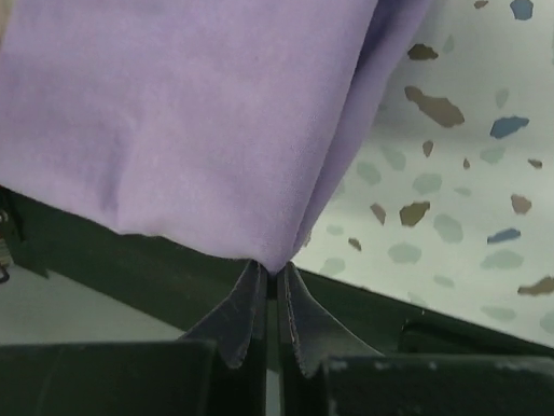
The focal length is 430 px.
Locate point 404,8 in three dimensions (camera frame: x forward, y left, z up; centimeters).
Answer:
(18.5, -5.6, 8.7)

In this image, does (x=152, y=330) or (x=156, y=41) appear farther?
(x=152, y=330)

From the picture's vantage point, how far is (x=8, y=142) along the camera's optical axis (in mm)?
245

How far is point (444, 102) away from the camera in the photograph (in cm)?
20.1

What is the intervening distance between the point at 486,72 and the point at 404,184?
0.068 metres

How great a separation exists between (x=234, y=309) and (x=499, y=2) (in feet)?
0.548

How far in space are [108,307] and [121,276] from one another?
64 millimetres

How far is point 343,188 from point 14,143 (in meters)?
0.193

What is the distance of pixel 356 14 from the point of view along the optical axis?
0.167 m

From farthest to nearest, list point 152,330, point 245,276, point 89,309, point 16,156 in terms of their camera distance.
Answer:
point 89,309, point 152,330, point 16,156, point 245,276

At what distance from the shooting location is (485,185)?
20.9 cm

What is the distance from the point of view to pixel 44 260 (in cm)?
47.4

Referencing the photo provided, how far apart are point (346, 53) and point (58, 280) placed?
1.444 ft

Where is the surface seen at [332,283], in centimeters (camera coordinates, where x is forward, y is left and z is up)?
(28.6, -3.7, -5.1)

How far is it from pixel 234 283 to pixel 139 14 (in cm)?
19.8

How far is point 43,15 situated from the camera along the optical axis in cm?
25.4

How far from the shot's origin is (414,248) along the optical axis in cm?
24.5

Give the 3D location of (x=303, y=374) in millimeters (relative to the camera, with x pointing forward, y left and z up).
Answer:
(46, -3, -18)

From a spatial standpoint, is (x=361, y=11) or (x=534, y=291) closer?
(x=361, y=11)

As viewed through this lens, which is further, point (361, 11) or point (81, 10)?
point (81, 10)

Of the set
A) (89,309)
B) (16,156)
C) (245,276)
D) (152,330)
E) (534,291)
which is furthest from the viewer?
(89,309)

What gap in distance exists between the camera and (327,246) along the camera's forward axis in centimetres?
27.5

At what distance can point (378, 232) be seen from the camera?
0.252 m
